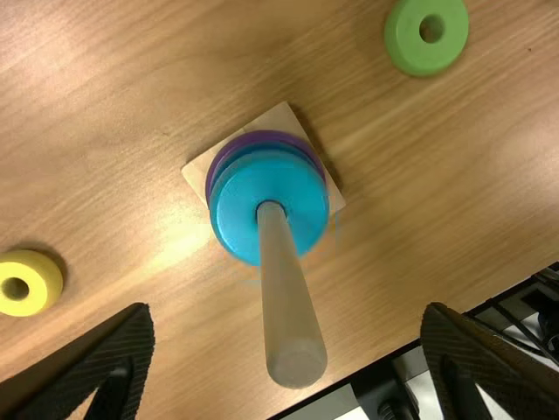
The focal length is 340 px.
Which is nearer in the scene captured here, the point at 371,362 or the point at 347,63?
the point at 347,63

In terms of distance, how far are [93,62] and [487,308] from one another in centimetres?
39.5

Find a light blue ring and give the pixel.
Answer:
(245, 197)

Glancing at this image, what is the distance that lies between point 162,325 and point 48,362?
0.231 m

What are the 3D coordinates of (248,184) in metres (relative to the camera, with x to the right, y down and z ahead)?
(-0.017, -0.012, 0.173)

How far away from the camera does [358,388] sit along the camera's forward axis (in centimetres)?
31.4

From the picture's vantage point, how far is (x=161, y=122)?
23.5 cm

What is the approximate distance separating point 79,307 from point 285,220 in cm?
20.7

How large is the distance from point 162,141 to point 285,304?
178 millimetres

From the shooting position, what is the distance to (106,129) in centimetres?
23.3

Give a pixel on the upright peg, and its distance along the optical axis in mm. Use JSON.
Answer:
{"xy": [288, 306], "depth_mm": 100}

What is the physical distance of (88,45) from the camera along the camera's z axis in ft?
0.716

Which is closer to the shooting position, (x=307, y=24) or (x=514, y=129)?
(x=307, y=24)

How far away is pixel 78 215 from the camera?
0.812ft

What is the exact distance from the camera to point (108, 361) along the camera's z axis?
0.072 m

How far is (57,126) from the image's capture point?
0.230 metres

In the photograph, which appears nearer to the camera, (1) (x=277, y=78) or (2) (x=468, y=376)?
(2) (x=468, y=376)

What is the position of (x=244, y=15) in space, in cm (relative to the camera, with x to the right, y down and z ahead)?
(-2.5, -12.6, 22.1)

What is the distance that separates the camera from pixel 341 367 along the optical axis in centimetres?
30.4

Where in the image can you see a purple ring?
[269, 135]
